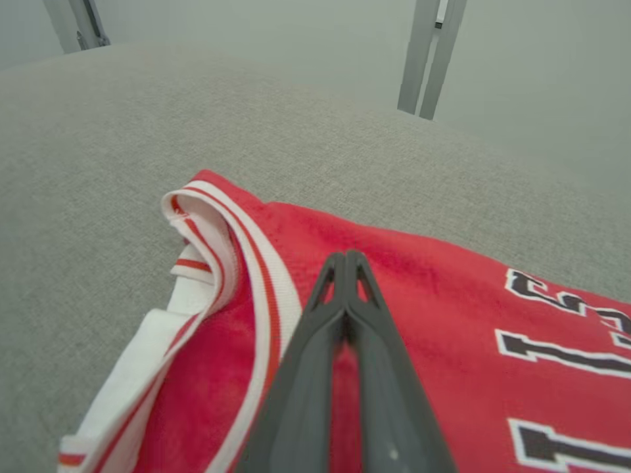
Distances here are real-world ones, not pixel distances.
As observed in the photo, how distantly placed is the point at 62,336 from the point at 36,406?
0.030 meters

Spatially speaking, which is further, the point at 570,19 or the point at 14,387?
the point at 570,19

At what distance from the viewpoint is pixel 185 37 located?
87.1 centimetres

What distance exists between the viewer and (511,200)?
231mm

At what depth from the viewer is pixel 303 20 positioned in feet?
2.161

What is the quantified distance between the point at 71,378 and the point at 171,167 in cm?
14.7

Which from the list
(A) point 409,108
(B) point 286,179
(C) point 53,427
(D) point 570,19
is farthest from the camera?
(A) point 409,108

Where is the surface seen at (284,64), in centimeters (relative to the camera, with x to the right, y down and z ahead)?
(-7.1, -39.5, 74.3)

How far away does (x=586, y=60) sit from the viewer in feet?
1.435

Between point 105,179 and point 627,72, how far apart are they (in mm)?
643

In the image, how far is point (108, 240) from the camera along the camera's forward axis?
18.8cm

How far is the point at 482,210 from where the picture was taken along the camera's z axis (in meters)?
0.218

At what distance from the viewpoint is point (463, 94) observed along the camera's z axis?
568 millimetres

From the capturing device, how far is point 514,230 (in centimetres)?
20.5

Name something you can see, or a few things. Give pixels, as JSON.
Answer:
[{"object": "red cloth", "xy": [439, 296]}]

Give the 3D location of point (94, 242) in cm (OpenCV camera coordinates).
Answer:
(-12.5, 0.3, 18.7)

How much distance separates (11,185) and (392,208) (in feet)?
0.844

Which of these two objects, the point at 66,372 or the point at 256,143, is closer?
the point at 66,372
